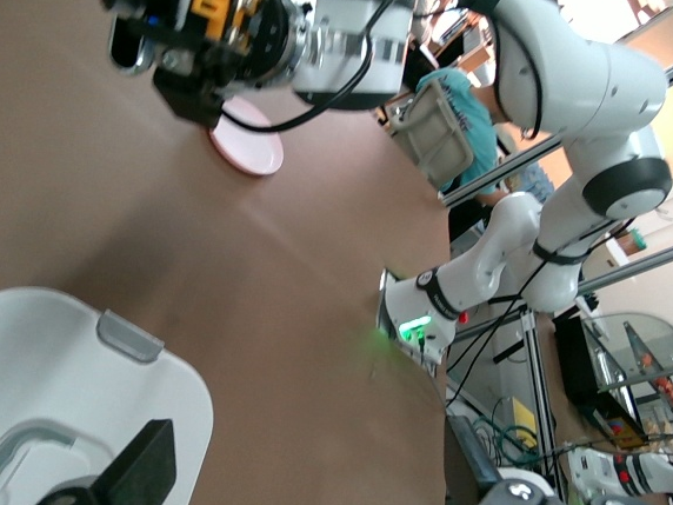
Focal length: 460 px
* **point (315, 492) depth from viewpoint (mm):** 712
* **point (227, 42) depth (mm):** 312
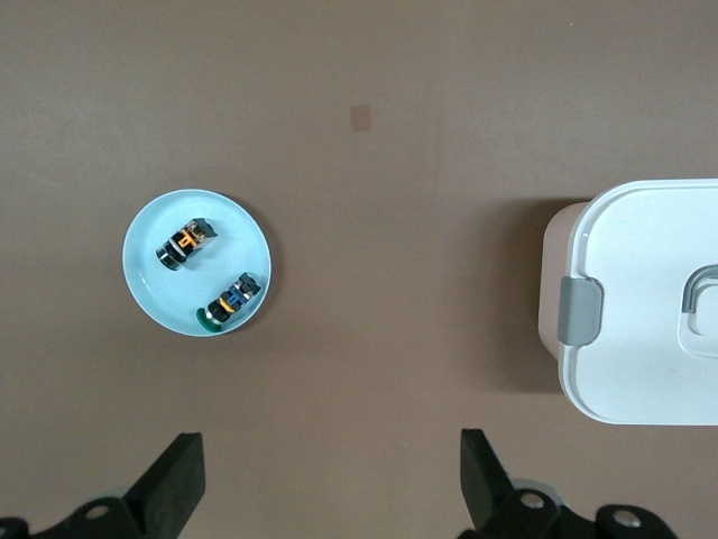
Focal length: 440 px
* **point (11, 174) depth from viewpoint (mm):** 540
* **point (141, 356) depth (mm):** 581
